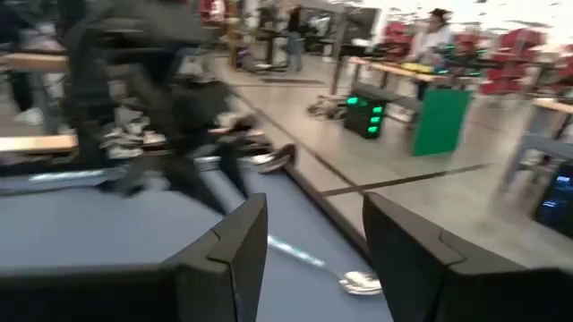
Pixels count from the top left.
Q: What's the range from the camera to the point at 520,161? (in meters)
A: 2.47
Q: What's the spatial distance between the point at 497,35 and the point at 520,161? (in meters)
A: 2.68
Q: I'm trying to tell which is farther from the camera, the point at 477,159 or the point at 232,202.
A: point at 477,159
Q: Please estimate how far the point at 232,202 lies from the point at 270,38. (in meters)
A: 5.18
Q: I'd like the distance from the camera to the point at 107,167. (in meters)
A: 0.56
